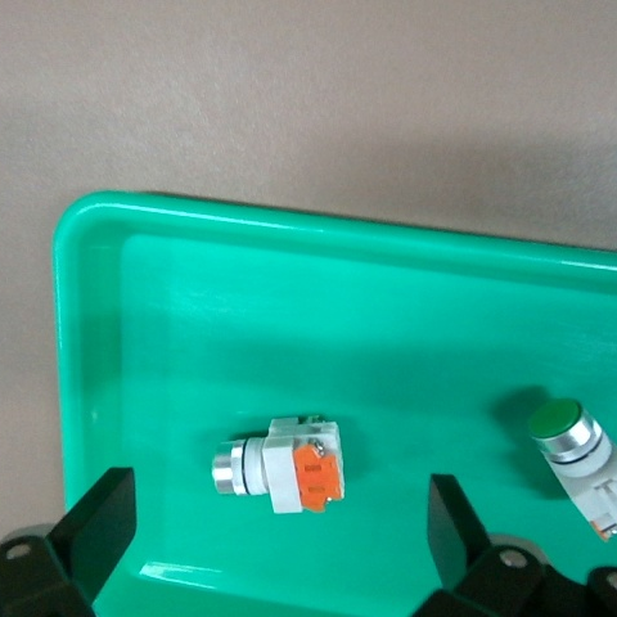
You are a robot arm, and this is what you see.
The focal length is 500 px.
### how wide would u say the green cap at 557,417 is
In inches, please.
1.0 inches

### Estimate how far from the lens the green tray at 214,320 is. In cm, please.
24.4 centimeters

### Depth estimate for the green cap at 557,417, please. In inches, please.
8.7 inches

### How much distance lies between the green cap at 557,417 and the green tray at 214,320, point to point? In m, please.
0.165 meters

